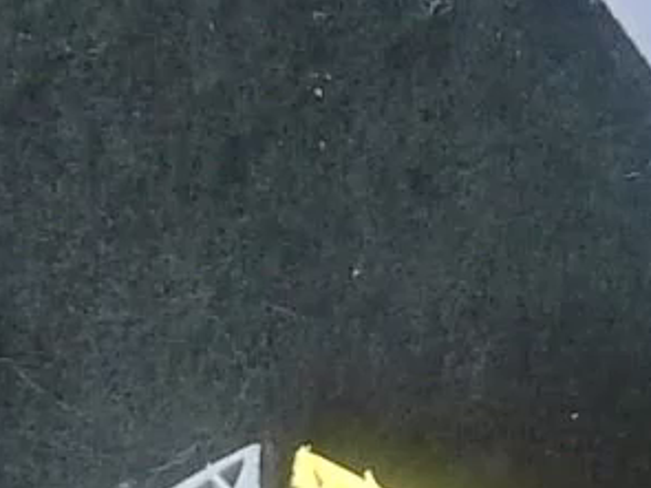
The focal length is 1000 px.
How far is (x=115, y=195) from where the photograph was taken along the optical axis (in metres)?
0.14

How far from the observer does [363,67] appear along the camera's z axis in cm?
14.2

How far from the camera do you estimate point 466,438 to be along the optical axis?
132mm

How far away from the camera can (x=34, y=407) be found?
0.14 metres

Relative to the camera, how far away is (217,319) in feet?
0.45

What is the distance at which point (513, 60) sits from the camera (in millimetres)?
140

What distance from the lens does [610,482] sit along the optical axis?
131mm

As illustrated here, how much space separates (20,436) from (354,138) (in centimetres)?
6.1

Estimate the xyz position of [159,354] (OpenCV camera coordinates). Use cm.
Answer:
(-2.3, 1.5, 13.7)

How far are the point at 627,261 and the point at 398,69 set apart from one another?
1.63 inches

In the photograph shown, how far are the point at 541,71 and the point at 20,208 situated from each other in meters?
0.07

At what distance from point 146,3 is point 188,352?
50mm

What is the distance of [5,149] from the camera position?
144 mm

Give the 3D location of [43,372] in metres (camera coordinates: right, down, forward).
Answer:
(-0.038, 0.018, 0.139)

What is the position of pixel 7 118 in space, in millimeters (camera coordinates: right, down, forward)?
(-44, -17, 145)

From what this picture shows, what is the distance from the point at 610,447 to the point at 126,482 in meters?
0.07

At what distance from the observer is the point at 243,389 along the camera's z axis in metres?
0.14

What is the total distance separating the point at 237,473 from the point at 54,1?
73 millimetres
